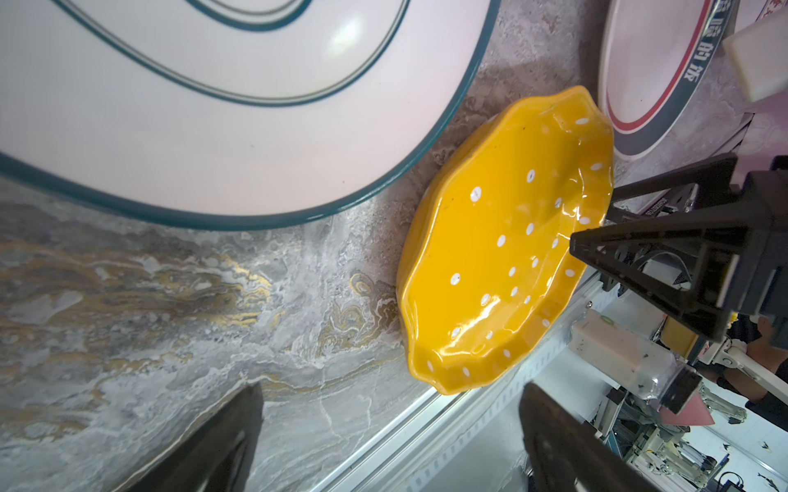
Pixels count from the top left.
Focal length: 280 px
Do you know how far the fingertips are from the yellow dotted plate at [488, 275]?
[A] 0.08 m
[B] 0.03 m
[C] 0.12 m
[D] 0.05 m
[C]
